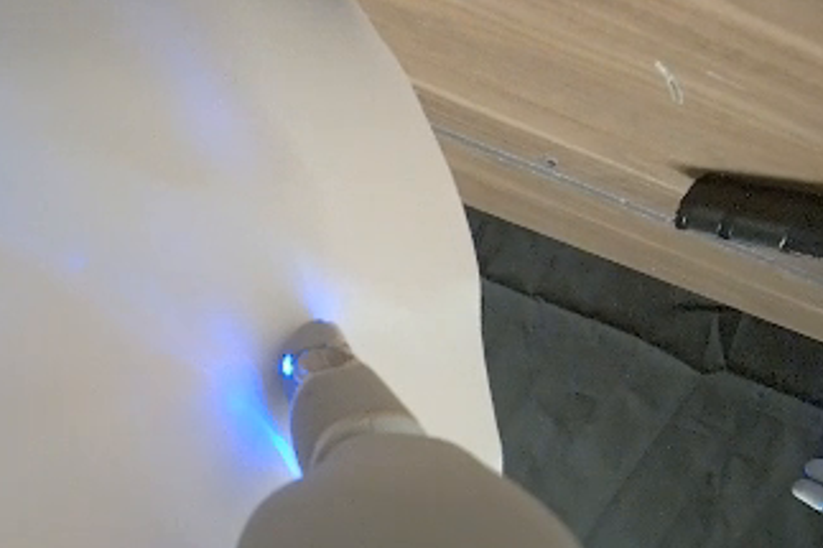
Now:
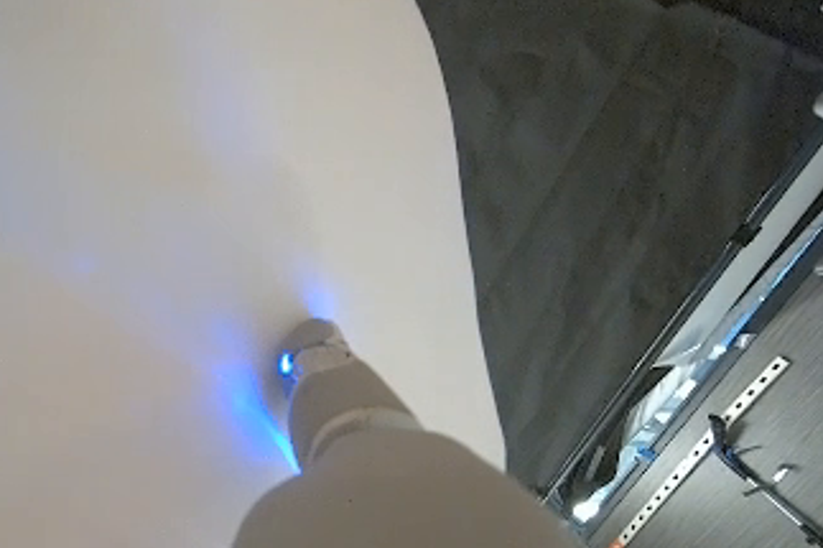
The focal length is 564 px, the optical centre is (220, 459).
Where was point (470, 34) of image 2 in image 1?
[528, 375]
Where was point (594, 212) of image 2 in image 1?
[657, 525]
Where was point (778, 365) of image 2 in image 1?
out of view
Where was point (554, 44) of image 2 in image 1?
[604, 389]
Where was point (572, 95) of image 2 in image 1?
[624, 428]
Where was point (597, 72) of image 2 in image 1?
[646, 414]
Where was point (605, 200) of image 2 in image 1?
[666, 515]
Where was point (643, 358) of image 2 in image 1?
out of view
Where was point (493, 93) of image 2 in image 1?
[551, 418]
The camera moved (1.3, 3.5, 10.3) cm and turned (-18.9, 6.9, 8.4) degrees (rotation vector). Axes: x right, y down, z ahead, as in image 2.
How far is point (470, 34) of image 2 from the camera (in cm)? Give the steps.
Same point in image 1: (528, 375)
Lens distortion: small, but non-square pixels can throw off triangulation
Depth by eye ≈ 70.0 cm
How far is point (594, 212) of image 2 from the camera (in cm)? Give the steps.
Same point in image 1: (657, 525)
Lens distortion: small, but non-square pixels can throw off triangulation
Depth by eye ≈ 85.9 cm
